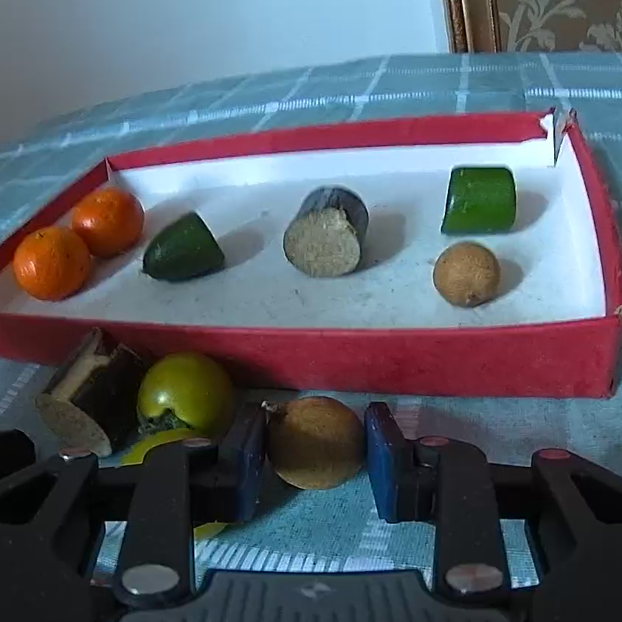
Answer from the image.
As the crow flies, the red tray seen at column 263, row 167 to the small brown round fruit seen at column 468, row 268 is 19 centimetres.
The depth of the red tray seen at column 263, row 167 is 35 centimetres.
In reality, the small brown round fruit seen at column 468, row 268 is 3 centimetres wide.
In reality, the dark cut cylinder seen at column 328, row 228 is 3 centimetres wide.
